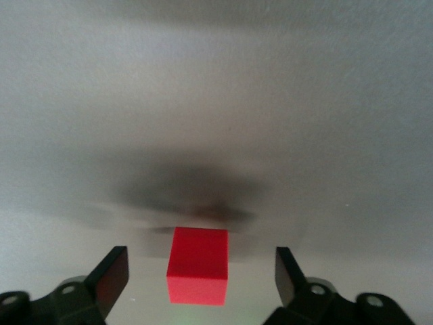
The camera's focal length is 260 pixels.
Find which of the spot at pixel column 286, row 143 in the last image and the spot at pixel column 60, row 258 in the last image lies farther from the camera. The spot at pixel column 60, row 258 in the last image is the more distant one.
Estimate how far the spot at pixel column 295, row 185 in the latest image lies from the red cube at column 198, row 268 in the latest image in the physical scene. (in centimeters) Looks like 6.9 centimeters.
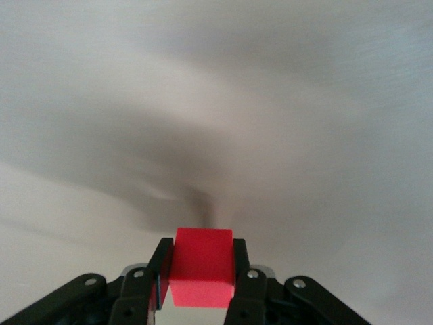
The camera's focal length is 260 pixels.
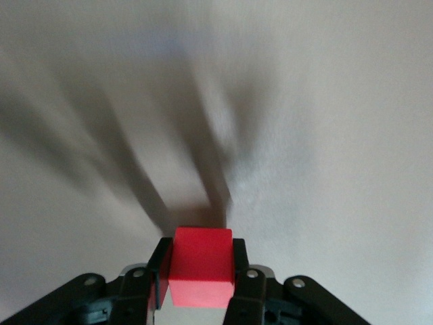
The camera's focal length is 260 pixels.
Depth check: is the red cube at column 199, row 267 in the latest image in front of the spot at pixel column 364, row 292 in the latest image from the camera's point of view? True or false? true
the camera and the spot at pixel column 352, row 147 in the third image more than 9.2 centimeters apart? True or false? true
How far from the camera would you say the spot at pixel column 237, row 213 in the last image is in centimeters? Roughly 17.5 centimeters from the viewpoint.
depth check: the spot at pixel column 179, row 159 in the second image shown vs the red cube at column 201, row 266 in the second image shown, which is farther That would be the spot at pixel column 179, row 159 in the second image shown.
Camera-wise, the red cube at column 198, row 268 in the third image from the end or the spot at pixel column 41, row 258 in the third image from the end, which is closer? The red cube at column 198, row 268 in the third image from the end is closest.
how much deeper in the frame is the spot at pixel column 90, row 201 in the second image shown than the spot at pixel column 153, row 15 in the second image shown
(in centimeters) Depth difference is 6.4 centimeters.
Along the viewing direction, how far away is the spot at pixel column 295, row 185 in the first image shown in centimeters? Maybe 13.8 centimeters.
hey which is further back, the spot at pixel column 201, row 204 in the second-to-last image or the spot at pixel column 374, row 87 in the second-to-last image The farther one is the spot at pixel column 201, row 204 in the second-to-last image.
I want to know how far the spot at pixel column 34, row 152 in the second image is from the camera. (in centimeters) 17.3 centimeters.
